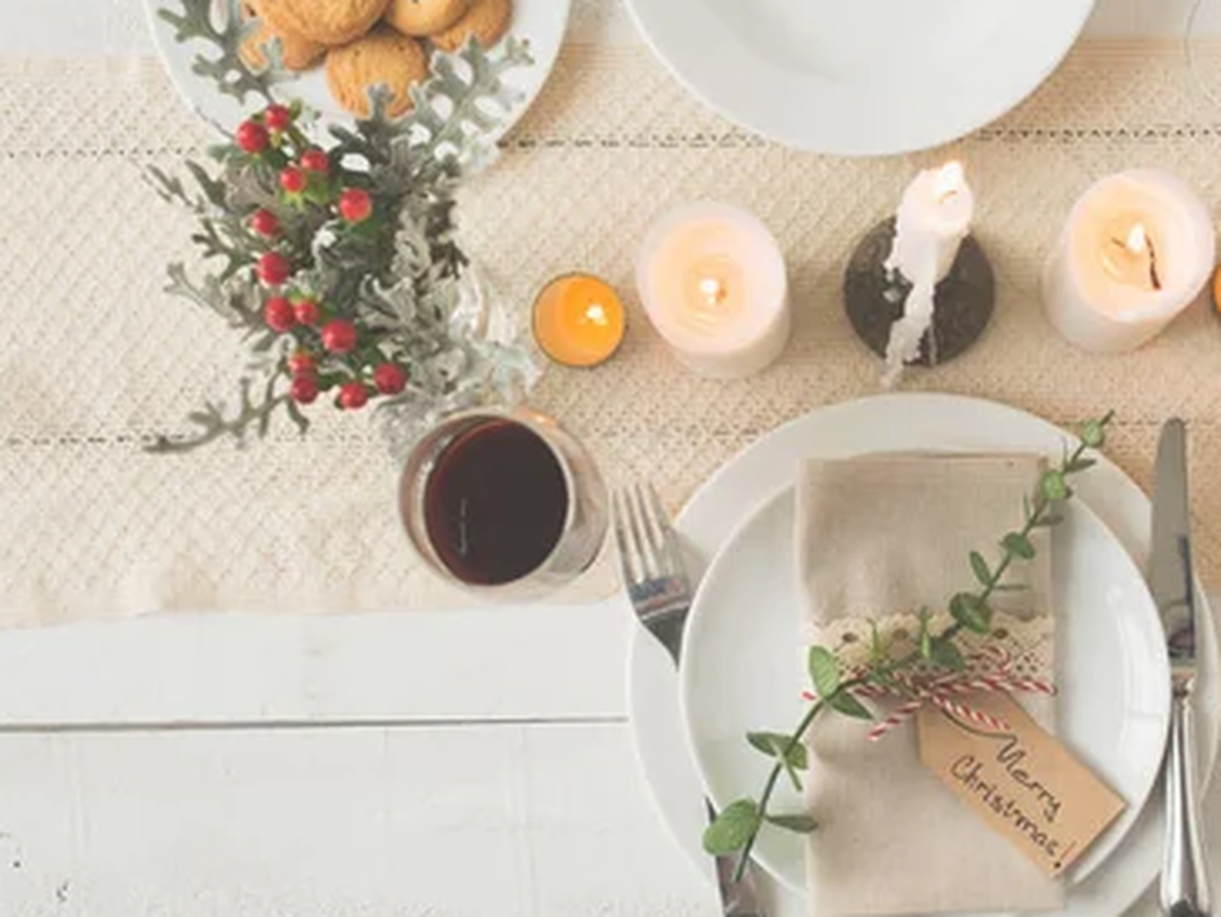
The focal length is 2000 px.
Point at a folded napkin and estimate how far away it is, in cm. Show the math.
Pixel: (888, 580)
Edge pixels: (908, 915), (911, 456)
Span in the image = sqrt((911 - 908)^2 + (915 - 456)^2) = 459 px
Physical span ≈ 19.8 cm
Depth = focal length * physical span / span in the image = 2000 * 19.8 / 459 = 86.3 cm
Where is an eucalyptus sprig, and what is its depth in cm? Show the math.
Pixel: (898, 664)
Edge pixels: (707, 851), (1112, 413)
Span in the image = sqrt((1112 - 707)^2 + (851 - 413)^2) = 597 px
Physical span ≈ 24.9 cm
Depth = focal length * physical span / span in the image = 2000 * 24.9 / 597 = 83.4 cm
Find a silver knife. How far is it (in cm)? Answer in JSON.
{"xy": [1182, 674], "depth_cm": 86.7}
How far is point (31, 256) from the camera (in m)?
0.921
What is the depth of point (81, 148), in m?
0.921
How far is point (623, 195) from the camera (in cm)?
92.0
